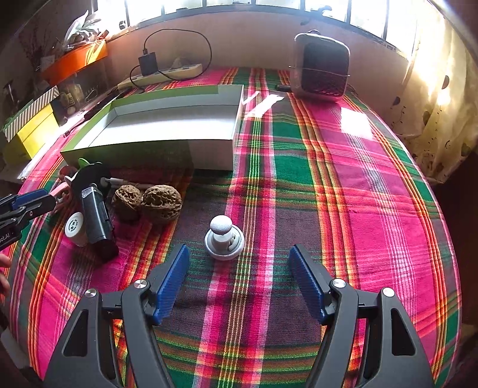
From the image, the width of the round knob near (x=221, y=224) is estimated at 1.2 centimeters.
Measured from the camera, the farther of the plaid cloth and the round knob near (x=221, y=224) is the plaid cloth.
